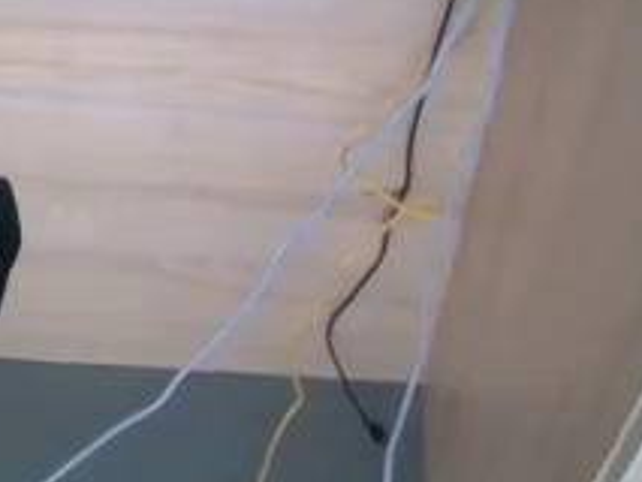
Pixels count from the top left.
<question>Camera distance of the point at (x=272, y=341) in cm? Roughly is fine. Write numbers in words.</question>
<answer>One hundred twenty-seven centimetres.</answer>
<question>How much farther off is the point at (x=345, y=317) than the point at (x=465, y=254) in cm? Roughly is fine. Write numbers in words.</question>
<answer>Seventeen centimetres.</answer>
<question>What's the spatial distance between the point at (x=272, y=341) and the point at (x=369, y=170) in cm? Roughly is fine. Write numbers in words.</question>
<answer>Thirty centimetres.</answer>
